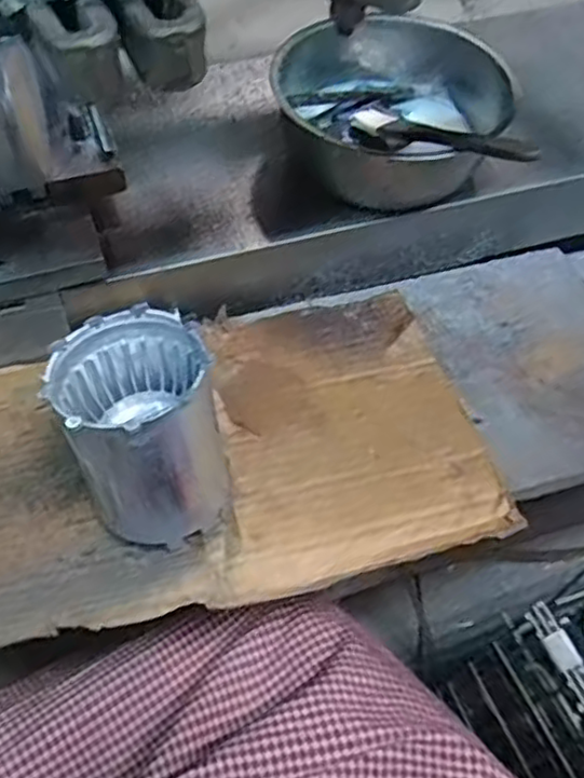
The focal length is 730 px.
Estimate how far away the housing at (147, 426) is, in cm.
45.8
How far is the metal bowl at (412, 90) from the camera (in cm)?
60.8
